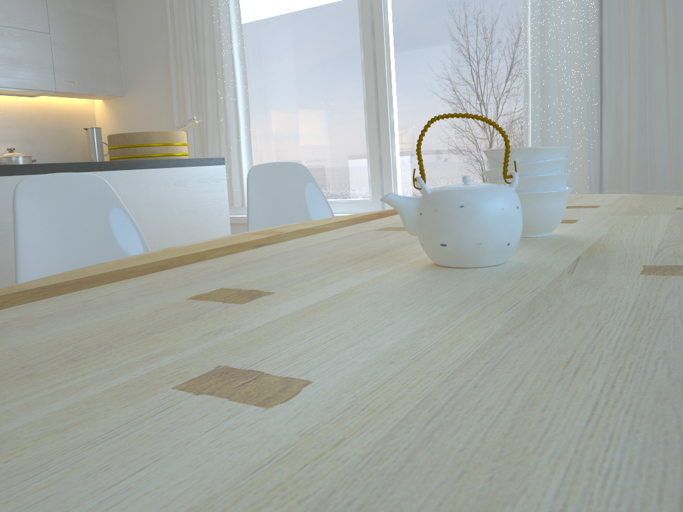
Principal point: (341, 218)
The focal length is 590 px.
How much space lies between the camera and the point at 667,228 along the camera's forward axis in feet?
3.44

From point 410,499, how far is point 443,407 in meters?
0.10

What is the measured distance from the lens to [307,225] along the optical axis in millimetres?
1522

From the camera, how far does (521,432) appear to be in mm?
319

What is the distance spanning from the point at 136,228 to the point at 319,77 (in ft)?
8.46

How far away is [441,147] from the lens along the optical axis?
358 centimetres

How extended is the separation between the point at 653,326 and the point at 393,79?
132 inches

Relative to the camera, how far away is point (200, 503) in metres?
0.27

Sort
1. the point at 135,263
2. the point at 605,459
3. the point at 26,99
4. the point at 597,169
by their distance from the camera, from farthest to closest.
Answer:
the point at 26,99
the point at 597,169
the point at 135,263
the point at 605,459

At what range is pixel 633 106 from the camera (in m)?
2.84

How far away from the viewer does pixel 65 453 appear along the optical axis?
0.33 meters

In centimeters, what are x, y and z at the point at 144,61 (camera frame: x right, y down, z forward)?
(-157, -125, 471)

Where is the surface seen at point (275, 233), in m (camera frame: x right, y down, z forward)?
(-0.16, 0.03, 1.38)

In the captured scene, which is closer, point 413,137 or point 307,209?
point 307,209

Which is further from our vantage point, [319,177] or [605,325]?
[319,177]

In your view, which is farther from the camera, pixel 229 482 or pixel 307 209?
pixel 307 209

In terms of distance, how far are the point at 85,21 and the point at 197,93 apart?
1.15 meters

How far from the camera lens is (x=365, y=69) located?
12.3 feet

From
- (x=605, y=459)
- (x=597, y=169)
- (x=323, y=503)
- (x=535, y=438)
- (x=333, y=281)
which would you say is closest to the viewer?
(x=323, y=503)

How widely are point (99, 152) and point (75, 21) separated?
1.02 metres

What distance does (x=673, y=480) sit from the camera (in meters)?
0.27

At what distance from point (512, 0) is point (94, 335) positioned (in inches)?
127

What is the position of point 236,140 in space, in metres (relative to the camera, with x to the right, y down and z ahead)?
(-0.75, -0.56, 4.24)
